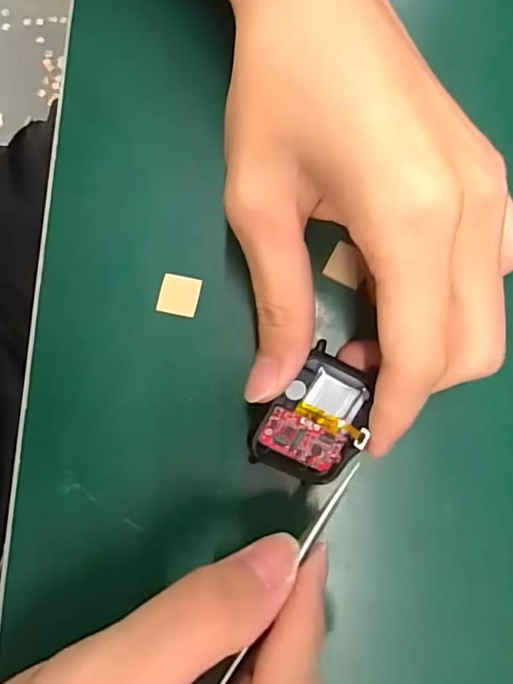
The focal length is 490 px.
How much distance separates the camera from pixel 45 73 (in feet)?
3.244

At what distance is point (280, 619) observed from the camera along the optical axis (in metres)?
0.146

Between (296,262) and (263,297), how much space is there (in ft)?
0.052

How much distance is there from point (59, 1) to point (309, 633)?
4.146 ft

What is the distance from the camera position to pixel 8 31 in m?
0.994

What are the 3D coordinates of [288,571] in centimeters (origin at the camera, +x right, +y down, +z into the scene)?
(1.0, 6.5, 15.2)

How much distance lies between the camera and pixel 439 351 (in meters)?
0.139

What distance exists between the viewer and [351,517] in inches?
11.73

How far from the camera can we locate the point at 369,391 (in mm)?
177

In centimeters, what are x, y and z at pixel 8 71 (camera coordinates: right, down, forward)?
(-52.5, -57.9, 98.7)

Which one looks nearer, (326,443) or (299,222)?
(299,222)

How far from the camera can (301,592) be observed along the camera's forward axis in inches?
5.93

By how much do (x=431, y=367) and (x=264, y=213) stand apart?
0.219 feet

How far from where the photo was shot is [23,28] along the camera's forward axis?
0.992m

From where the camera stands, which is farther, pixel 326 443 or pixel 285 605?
pixel 326 443

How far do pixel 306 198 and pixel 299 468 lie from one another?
0.314 feet

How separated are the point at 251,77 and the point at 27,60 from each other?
3.618 ft

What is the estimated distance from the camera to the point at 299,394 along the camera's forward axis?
0.559ft

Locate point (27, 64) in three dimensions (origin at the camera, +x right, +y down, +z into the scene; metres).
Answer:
(-0.484, -0.592, 0.982)
